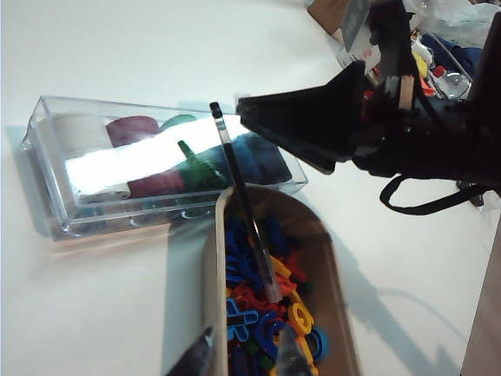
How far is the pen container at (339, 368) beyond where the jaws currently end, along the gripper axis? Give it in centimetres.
11.6 centimeters
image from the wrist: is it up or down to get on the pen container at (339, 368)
down
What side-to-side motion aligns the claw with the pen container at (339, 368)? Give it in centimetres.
4.6 centimeters right
